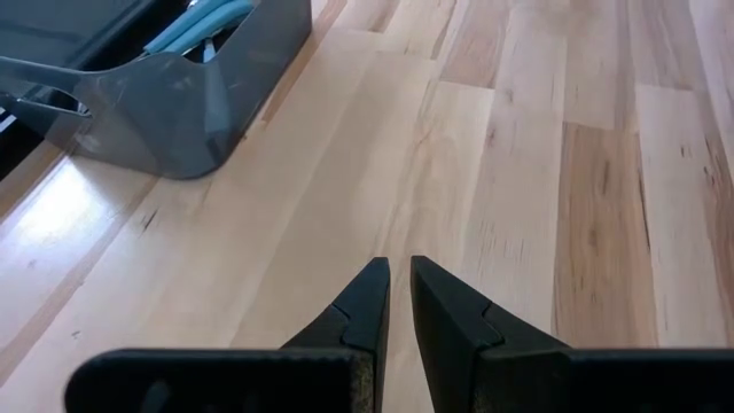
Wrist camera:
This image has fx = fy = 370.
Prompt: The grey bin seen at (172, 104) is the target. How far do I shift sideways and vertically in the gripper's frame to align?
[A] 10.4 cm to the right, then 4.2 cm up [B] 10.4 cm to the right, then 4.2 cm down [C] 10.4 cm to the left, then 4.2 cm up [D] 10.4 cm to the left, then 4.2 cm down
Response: C

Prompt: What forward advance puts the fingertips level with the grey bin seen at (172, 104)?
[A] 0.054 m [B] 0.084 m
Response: B

